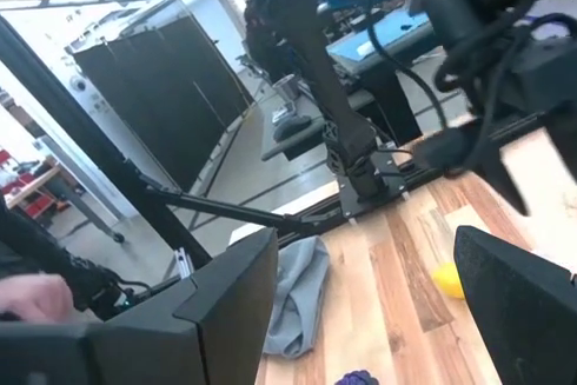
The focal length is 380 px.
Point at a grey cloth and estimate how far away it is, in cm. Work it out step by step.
Pixel: (302, 260)
Endpoints: (287, 356), (307, 238)
Size in pixels = √((307 - 287)² + (356 - 238)²) = 120 px
Real size ≈ 17.6 cm
Depth = focal length · real size / size in pixels = 380 · 17.6 / 120 = 55.7 cm
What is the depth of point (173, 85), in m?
4.377
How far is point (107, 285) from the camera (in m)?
0.811
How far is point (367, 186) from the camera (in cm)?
69.8
